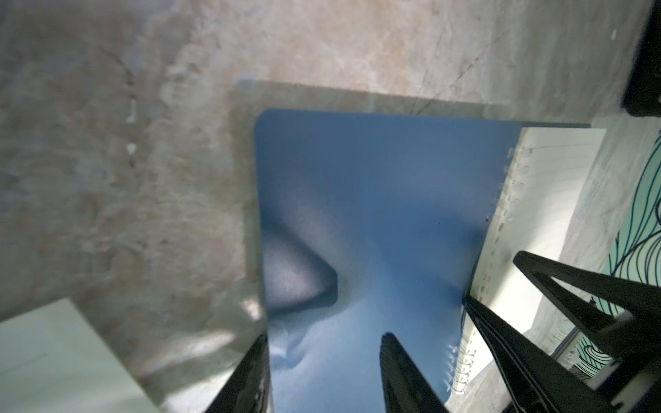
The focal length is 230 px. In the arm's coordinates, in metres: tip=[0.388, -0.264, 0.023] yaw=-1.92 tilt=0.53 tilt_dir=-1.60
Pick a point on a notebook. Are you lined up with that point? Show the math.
Notebook: pixel (554, 155)
Where the gripper would land: (314, 322)
Offset right in the image ≈ 0.195 m
Offset up in the image ≈ 0.060 m
Image right, in the arm's axes = (cos(yaw), sin(yaw)) = (cos(-1.92), sin(-1.92)) = (-0.342, -0.940)
Image up, in the arm's axes = (-sin(yaw), cos(yaw)) = (0.940, -0.342)
Move = offset right × image right + offset up × image up = 0.195 × (-0.342, -0.940) + 0.060 × (0.940, -0.342) = (-0.010, -0.204) m
Goal = tip + move = (0.388, -0.264) + (-0.010, -0.204) = (0.378, -0.468) m
Distance to move = √((-0.010)² + (-0.204)²) = 0.204 m
Lined up (within 0.02 m)? 0.204 ≥ 0.02, so no
